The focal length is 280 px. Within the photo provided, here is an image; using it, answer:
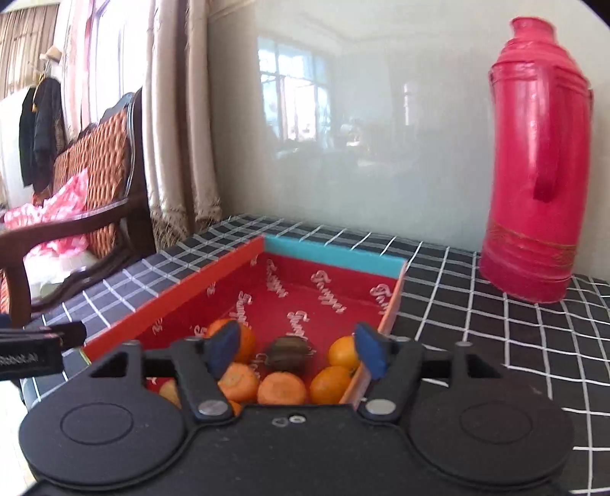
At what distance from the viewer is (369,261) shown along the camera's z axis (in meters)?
0.27

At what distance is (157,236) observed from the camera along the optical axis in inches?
24.56

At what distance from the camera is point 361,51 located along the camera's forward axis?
15.17 inches

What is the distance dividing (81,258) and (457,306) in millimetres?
949

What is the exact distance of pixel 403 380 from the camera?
0.213 ft

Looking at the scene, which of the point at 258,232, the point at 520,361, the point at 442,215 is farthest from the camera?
the point at 258,232

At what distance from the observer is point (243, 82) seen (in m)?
0.54

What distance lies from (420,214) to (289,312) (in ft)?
0.98

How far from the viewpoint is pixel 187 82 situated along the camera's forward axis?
49.0cm

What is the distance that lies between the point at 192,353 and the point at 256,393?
0.11 metres

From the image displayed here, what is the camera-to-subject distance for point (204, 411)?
0.05 metres

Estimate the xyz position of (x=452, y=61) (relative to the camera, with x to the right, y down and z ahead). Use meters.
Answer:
(0.241, -0.309, 0.313)

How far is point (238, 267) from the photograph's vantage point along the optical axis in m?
0.29

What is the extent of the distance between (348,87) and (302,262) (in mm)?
337

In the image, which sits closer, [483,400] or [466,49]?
[483,400]

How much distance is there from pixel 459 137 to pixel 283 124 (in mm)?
335

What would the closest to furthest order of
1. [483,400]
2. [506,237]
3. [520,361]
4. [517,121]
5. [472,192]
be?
1. [483,400]
2. [520,361]
3. [517,121]
4. [506,237]
5. [472,192]

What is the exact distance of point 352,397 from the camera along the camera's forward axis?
0.13m

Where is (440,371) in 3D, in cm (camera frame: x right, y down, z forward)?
(4.3, 3.4, 7.4)

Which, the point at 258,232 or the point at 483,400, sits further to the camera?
the point at 258,232

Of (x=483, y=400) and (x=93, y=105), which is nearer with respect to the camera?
(x=483, y=400)

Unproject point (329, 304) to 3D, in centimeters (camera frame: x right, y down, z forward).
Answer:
(3.3, 4.6, 29.0)

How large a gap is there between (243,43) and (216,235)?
0.44 meters
